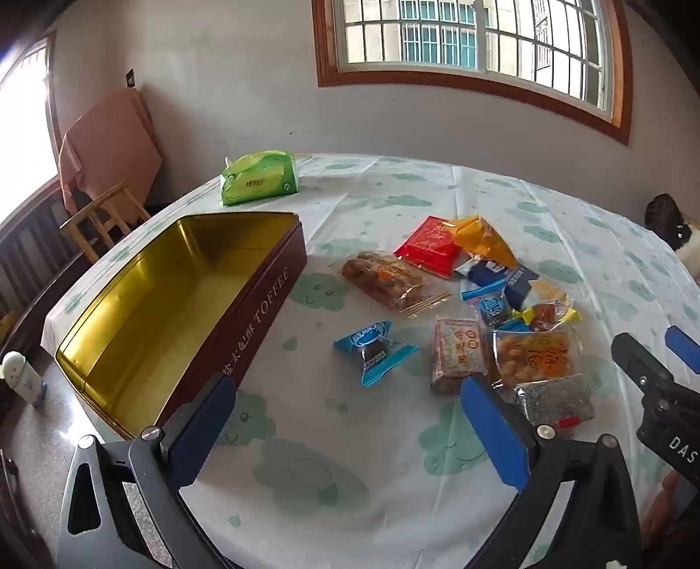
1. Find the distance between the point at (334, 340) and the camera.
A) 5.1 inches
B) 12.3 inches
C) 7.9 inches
C
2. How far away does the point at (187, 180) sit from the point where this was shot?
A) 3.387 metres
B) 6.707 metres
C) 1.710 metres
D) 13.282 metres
C
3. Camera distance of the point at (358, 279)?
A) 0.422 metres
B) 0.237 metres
B
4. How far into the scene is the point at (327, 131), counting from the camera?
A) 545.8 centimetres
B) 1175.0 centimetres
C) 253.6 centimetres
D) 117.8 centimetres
D
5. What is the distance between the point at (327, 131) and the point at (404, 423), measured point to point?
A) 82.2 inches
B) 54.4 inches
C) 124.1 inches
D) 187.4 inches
B
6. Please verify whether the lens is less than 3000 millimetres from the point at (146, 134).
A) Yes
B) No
A
